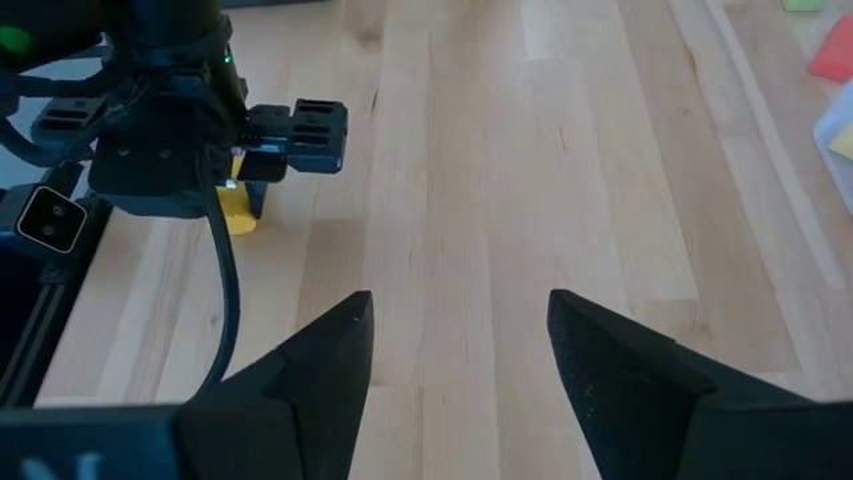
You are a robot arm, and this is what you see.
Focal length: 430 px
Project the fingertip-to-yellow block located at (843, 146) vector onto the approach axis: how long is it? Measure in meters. Around 0.220 m.
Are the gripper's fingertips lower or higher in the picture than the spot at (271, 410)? Higher.
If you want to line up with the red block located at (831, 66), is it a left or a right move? Right.
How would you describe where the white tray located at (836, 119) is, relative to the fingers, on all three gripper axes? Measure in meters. Right by 0.293 m / up by 0.028 m / forward by 0.232 m.
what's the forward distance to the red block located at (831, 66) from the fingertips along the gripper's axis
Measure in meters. Around 0.290 m.
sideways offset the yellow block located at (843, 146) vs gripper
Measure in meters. Right by 0.293 m.
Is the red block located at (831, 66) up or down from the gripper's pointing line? Up.
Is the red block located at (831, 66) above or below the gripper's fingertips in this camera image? Above.
